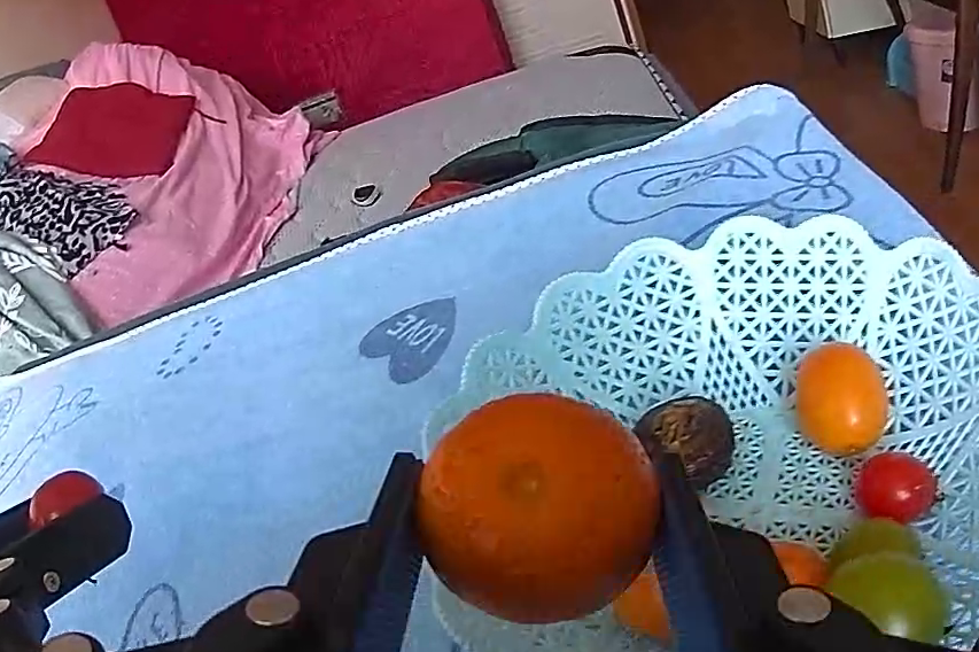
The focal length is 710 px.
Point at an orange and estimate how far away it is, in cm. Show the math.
Location: (536, 496)
Opposite edges: (424, 469), (649, 547)
Size in the image = √((649 - 424)² + (547 - 469)²) = 238 px
Real size ≈ 3.6 cm
Depth = focal length · real size / size in the image = 710 · 3.6 / 238 = 10.7 cm
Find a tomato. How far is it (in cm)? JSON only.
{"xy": [893, 486], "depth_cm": 19.9}
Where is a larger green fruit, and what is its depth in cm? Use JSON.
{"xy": [893, 589], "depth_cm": 14.6}
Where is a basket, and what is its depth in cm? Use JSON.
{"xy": [721, 319], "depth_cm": 28.7}
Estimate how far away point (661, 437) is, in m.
0.242
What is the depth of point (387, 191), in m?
1.650
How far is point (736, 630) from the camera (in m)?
0.073
